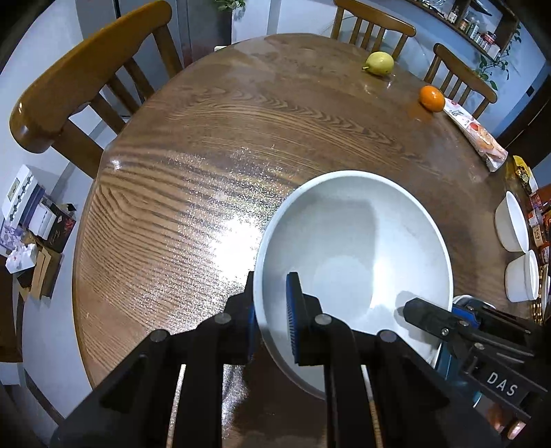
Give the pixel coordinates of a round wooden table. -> (207,165)
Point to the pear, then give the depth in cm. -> (379,64), 28.2 centimetres
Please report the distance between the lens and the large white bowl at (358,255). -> 15.6 centimetres.
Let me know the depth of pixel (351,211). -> 14.3 centimetres.
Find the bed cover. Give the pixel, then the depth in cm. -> Not in view.
